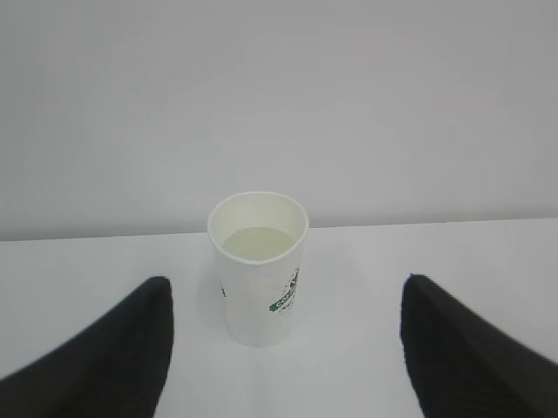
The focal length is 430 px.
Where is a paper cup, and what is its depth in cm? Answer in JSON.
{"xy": [259, 266], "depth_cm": 29.9}
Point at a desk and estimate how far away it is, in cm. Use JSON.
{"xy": [436, 252], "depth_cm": 48.5}
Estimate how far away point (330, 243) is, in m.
0.501
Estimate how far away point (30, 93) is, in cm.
41.4
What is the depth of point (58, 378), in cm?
7.2
